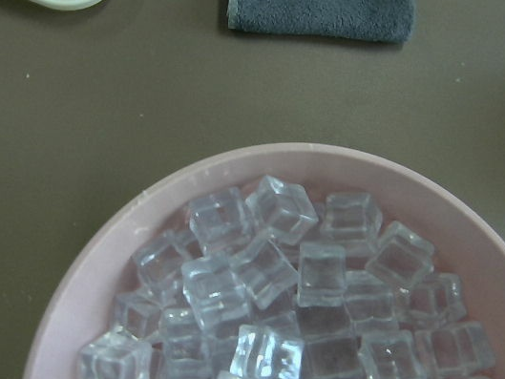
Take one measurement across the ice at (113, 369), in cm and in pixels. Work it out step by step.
Physical size ≈ 2.9 cm
Edges: (78, 368), (148, 371)
Size in the image = √((148 - 78)² + (371 - 368)²) = 70 px
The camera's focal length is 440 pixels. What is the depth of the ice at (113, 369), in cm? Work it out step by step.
Depth = focal length · physical size / size in the image = 440 · 2.9 / 70 = 18.2 cm
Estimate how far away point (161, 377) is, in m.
0.19
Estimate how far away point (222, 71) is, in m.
0.29
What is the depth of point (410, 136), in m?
0.29
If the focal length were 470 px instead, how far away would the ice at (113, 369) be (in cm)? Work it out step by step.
Depth = focal length · physical size / size in the image = 470 · 2.9 / 70 = 19.5 cm
